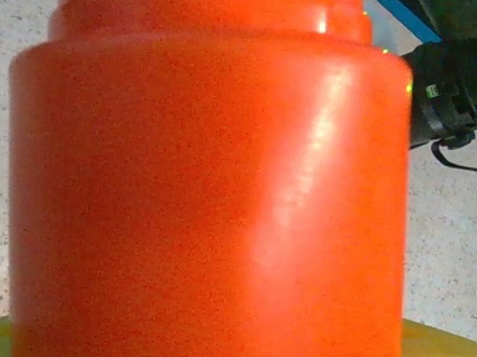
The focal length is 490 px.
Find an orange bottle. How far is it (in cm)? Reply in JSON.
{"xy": [205, 167], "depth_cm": 4.4}
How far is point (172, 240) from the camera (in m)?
0.045
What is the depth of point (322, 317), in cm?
4.7
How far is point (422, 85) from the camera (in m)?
0.277
